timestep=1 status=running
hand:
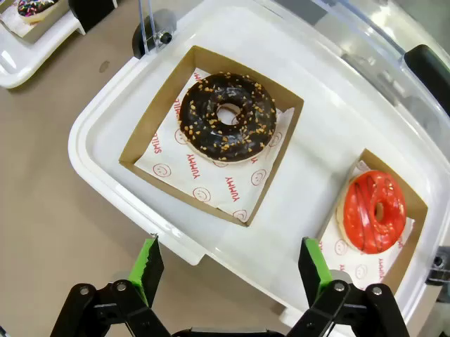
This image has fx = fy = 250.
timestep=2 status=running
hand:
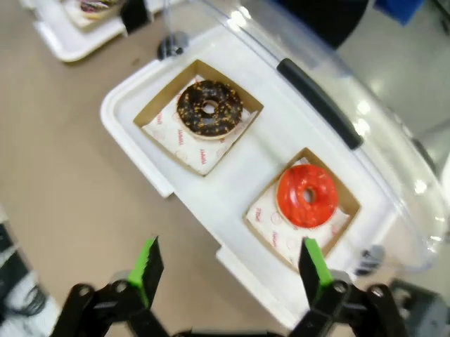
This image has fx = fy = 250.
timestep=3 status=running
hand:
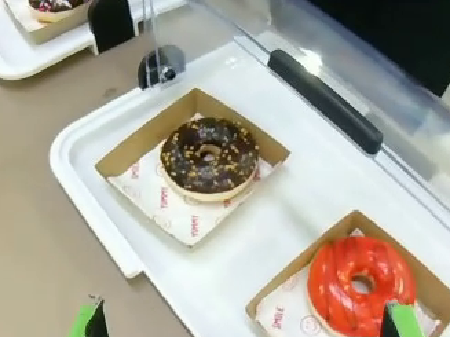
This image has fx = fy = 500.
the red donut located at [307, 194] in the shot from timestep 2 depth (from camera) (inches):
13.8
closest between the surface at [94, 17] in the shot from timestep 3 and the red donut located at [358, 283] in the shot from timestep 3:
red donut located at [358, 283] in the shot from timestep 3
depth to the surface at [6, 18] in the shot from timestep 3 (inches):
24.9
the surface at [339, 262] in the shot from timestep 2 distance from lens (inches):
13.6
